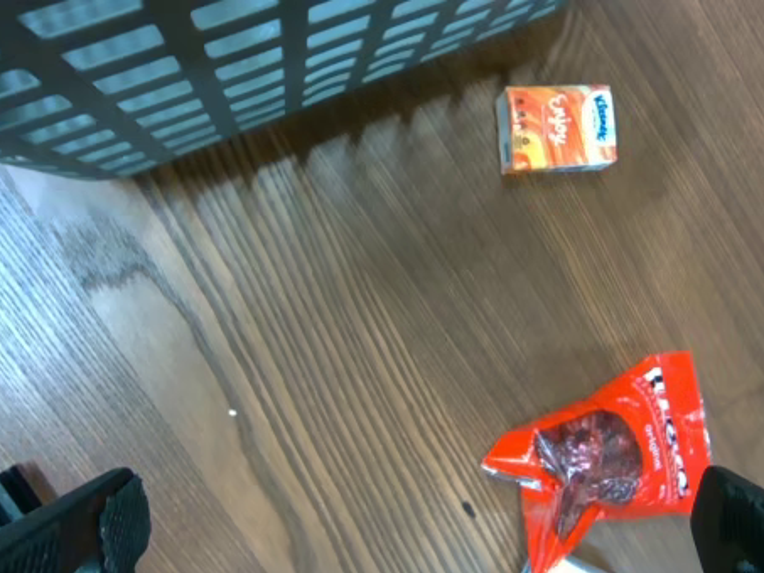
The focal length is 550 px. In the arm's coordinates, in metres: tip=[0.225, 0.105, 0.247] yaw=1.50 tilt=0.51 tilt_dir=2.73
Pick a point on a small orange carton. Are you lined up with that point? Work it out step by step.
Small orange carton: at (557, 118)
Spot straight below the gripper: (342, 364)
Error right in the picture ~ 0.134 m
Error up in the picture ~ 0.159 m
Picture right, in the arm's axes = (cos(yaw), sin(yaw)) = (cos(1.50), sin(1.50)) = (0.071, 0.997)
Picture up, in the arm's axes = (-sin(yaw), cos(yaw)) = (-0.997, 0.071)
Move = error right * picture right + error up * picture up = 0.134 * (0.071, 0.997) + 0.159 * (-0.997, 0.071) = (-0.149, 0.145) m
New position = tip + move = (0.225, 0.105) + (-0.149, 0.145) = (0.076, 0.250) m
Distance to move = sqrt((-0.149)**2 + 0.145**2) = 0.208 m
Lined up (within 0.02 m)? 0.208 >= 0.02, so no
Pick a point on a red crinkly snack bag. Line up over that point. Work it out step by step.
Red crinkly snack bag: at (609, 460)
Spot straight below the gripper: (342, 364)
Error right in the picture ~ 0.163 m
Error up in the picture ~ -0.058 m
Picture right, in the arm's axes = (cos(yaw), sin(yaw)) = (cos(1.50), sin(1.50)) = (0.071, 0.997)
Picture up, in the arm's axes = (-sin(yaw), cos(yaw)) = (-0.997, 0.071)
Move = error right * picture right + error up * picture up = 0.163 * (0.071, 0.997) + (-0.058) * (-0.997, 0.071) = (0.069, 0.158) m
New position = tip + move = (0.225, 0.105) + (0.069, 0.158) = (0.294, 0.263) m
Distance to move = sqrt(0.069**2 + 0.158**2) = 0.172 m
Lined up already (within 0.02 m)? 0.172 >= 0.02, so no
